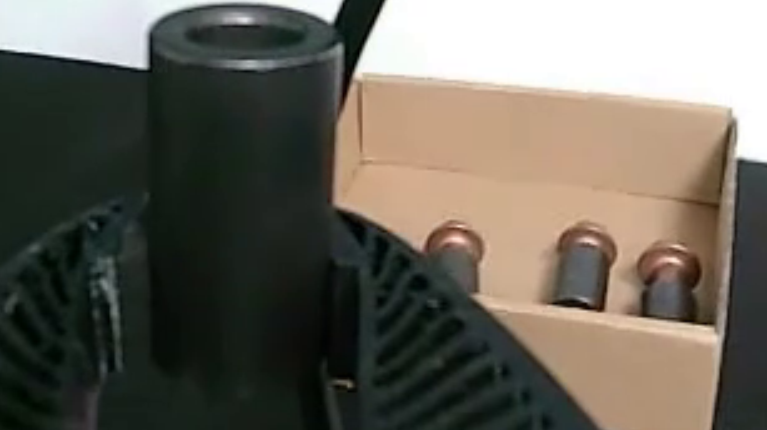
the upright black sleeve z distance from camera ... 4.6in
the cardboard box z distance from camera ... 13.1in
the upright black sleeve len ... 1.7in
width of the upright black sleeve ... 0.8in
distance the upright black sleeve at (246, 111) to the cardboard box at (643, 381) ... 10.2in
